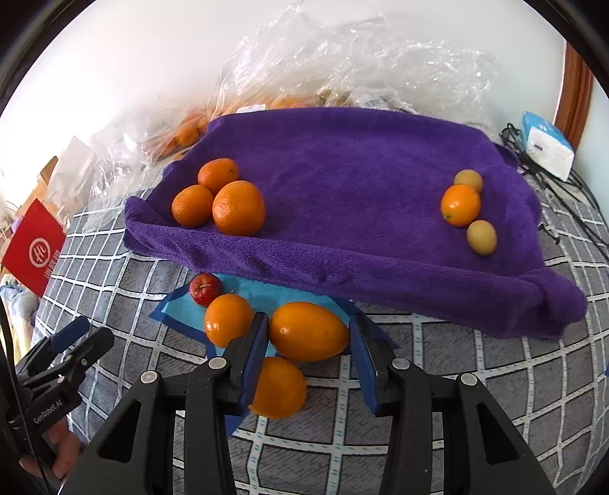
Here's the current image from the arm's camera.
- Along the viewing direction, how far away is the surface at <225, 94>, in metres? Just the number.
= 0.289
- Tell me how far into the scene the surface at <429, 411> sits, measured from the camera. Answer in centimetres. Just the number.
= 5.1
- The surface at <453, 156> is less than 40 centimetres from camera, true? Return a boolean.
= true
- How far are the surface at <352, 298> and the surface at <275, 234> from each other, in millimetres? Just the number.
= 75
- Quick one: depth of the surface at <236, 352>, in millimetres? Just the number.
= 84
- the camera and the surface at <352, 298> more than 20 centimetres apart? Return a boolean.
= false
